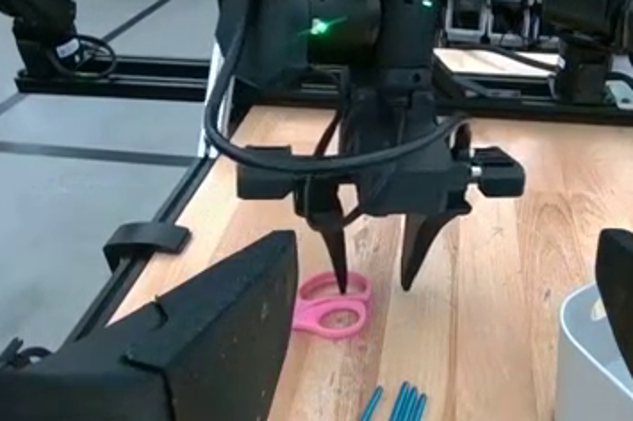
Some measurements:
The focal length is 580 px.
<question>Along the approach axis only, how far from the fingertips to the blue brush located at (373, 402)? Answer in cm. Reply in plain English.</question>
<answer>Moving straight along its axis, the tool tip reaches the level of the blue brush located at (373, 402) after 16.4 cm.</answer>
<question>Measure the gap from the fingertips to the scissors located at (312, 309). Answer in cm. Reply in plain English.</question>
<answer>The distance separating the scissors located at (312, 309) from the fingertips is 30.3 cm.</answer>
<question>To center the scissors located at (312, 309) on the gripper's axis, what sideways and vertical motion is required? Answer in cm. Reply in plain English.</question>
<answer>In the gripper's own frame, pointing the fingers straight at the scissors located at (312, 309) calls for a shift of 6.4 cm to the left and 18.1 cm down.</answer>
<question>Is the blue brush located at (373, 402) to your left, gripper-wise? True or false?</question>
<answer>true</answer>
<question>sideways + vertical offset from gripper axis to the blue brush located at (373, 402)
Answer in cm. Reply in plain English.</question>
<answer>The alignment correction needed for the blue brush located at (373, 402) in the tool frame is 2.1 cm to the left and 19.4 cm down.</answer>
